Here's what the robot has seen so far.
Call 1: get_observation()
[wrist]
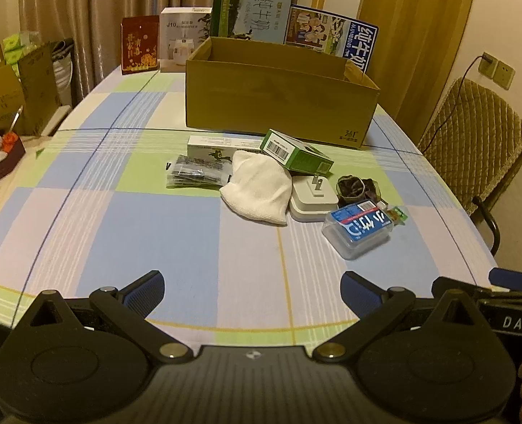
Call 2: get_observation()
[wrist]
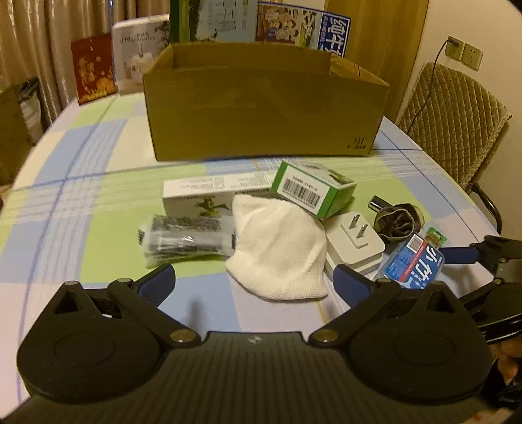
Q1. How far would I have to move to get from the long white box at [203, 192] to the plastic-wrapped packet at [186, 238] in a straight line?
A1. 49 millimetres.

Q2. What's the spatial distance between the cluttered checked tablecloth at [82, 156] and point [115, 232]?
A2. 192 millimetres.

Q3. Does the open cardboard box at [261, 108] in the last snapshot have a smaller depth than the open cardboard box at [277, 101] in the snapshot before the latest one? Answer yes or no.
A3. Yes.

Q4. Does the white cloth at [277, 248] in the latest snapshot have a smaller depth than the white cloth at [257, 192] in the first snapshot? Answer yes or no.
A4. Yes.

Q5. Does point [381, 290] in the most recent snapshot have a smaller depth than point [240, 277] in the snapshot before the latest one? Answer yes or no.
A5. Yes.

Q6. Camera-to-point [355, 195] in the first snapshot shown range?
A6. 342 millimetres.

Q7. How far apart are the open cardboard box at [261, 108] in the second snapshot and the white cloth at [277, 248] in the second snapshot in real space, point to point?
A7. 179 millimetres.

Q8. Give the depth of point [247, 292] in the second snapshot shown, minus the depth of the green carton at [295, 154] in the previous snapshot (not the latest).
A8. -120 millimetres.

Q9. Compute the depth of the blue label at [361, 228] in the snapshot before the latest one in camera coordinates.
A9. 300 millimetres.

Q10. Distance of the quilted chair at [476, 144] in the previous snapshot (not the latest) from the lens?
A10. 702 millimetres.

